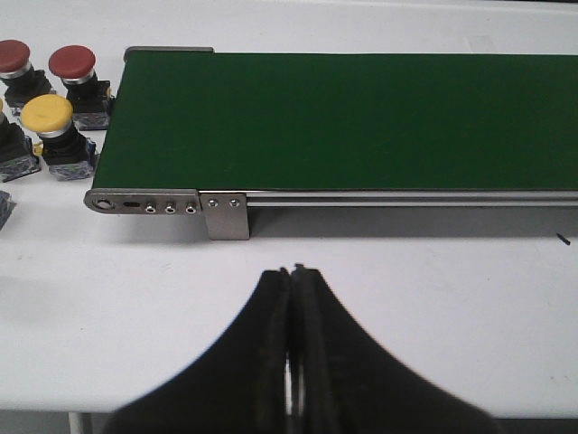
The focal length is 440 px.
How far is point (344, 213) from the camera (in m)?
0.394
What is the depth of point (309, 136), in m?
0.350
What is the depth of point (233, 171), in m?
0.328
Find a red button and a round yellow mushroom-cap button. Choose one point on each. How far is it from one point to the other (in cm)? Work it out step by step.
Red button: pixel (70, 62), depth ~ 37.8 cm
Round yellow mushroom-cap button: pixel (47, 113), depth ~ 34.6 cm
Offset in the image plane ~ 4.9 cm
Depth offset = 37.8 - 34.6 = 3.2 cm
Total distance = sqrt(offset in the image plane**2 + depth offset**2) = sqrt(4.9**2 + 3.2**2) = 5.9 cm
